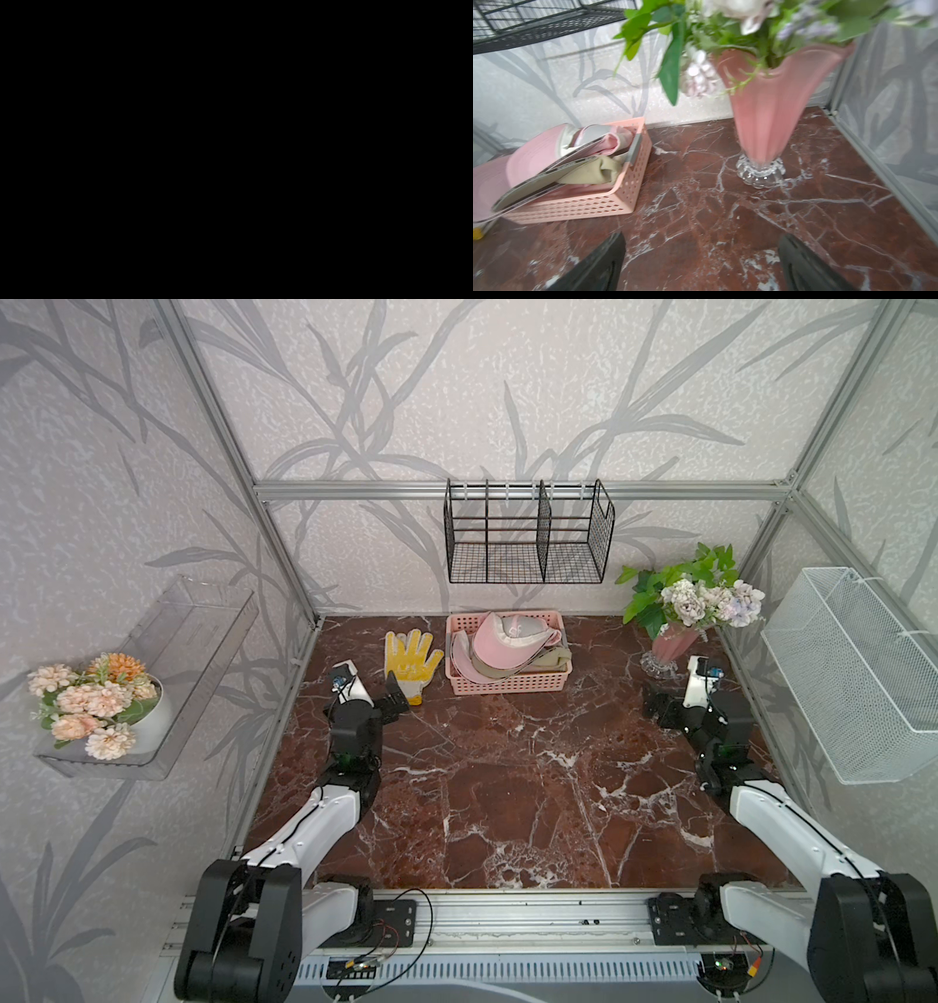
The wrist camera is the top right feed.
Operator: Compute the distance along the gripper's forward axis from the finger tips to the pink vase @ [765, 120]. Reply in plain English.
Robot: Around 13.6 cm to go.
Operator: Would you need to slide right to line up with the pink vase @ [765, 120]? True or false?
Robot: true
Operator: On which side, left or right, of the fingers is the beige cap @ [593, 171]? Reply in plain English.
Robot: I'd say left.
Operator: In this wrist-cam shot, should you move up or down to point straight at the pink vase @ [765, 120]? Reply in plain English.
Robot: Needs to go up.
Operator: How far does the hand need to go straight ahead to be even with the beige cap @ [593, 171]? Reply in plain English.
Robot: 16.9 cm along the approach axis.
